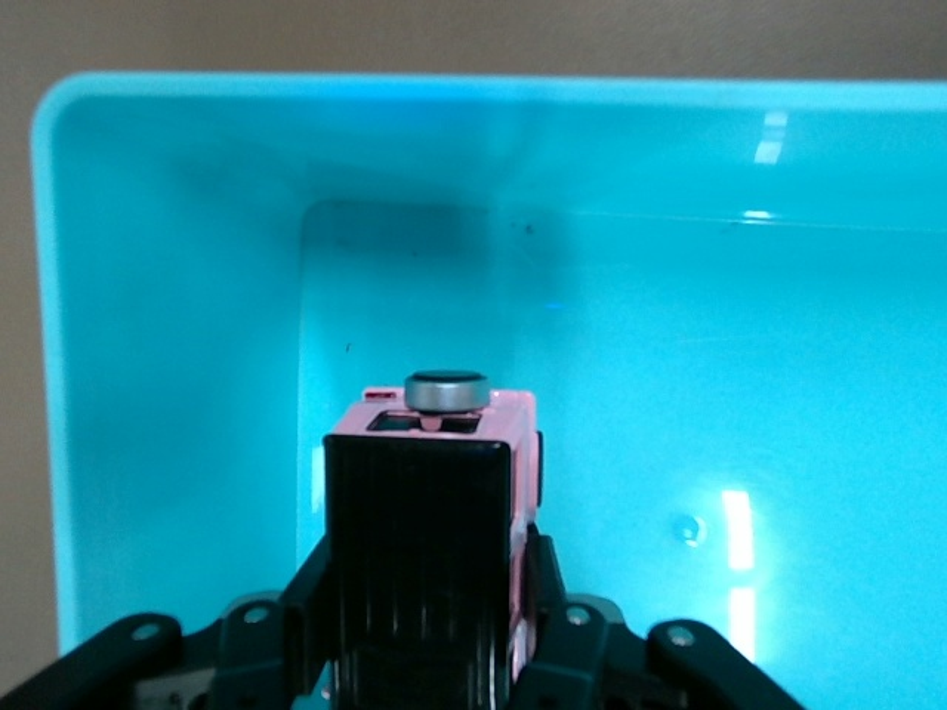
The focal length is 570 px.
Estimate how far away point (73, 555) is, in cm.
13.3
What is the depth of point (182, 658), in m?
0.108
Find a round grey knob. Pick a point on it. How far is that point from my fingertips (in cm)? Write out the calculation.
Where the fingertips would meet: pixel (439, 565), depth ≈ 16.4 cm
Round grey knob: pixel (447, 389), depth ≈ 13.6 cm
Ahead = object depth - fingertip depth = 13.6 - 16.4 = -2.8 cm
Right of the fingertips ≈ 0.4 cm
Down from the fingertips ≈ -5.2 cm
Distance = √(ahead² + right² + down²) = √((-2.8)² + 0.4² + (-5.2)²) = 5.9 cm
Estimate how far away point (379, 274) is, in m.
0.211
